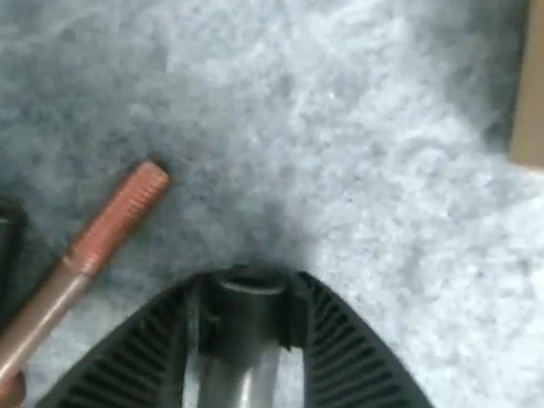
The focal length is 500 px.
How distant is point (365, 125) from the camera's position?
109 mm

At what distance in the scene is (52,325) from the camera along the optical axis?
115 millimetres

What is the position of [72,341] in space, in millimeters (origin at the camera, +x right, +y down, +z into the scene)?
(-49, 34, 122)

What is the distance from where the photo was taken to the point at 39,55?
0.108m

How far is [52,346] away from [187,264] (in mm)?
41

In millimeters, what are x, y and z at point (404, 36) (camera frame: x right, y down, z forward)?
(28, -35, 105)

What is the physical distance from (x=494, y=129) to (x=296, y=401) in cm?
7.9

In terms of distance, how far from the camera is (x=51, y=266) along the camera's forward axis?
0.113 metres

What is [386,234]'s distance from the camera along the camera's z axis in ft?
0.374

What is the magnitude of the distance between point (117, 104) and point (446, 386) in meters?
0.102

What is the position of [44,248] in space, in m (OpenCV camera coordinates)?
(-0.054, 0.011, 0.118)

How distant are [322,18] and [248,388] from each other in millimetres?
80

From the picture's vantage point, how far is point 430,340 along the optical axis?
0.391 ft

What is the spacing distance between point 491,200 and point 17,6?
11.2 centimetres

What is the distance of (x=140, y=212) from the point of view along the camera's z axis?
0.111 metres

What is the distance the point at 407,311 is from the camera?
0.118 meters

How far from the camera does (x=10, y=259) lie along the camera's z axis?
0.368 ft
